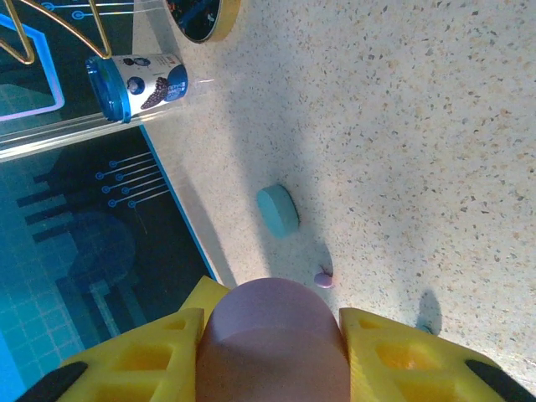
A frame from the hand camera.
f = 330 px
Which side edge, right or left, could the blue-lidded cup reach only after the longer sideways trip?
right
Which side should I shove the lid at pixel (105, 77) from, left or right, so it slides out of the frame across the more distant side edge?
left
